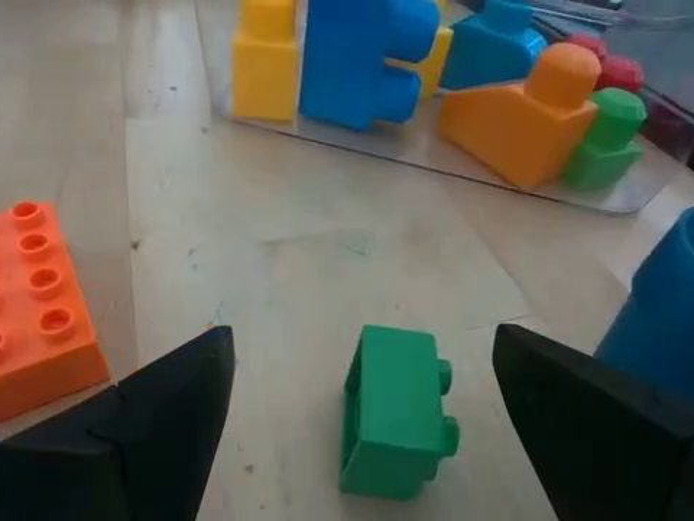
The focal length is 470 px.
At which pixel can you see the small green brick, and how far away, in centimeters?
(398, 413), 10.6 centimeters

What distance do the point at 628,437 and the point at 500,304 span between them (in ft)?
0.371

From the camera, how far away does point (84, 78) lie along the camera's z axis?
245mm

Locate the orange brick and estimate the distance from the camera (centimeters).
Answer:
(13, 313), 11.9 centimeters

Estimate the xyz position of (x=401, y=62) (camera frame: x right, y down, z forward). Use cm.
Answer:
(2.6, -9.5, 22.7)

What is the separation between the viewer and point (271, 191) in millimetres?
204

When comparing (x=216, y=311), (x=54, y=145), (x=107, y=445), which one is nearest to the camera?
(x=107, y=445)

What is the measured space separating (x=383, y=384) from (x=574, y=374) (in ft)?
0.144

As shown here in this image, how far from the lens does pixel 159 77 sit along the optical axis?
0.260 m

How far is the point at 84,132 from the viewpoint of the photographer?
8.37 inches

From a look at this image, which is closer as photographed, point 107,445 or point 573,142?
point 107,445

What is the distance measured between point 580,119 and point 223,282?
0.552 ft

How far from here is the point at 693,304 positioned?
0.346 ft

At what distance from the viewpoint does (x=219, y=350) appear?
90 mm

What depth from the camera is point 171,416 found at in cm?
7.0

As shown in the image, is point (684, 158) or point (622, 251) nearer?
point (622, 251)

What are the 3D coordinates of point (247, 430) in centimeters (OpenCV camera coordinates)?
(-2.8, 4.8, 12.9)

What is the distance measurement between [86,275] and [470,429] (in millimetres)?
136

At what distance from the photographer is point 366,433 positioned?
0.101 metres
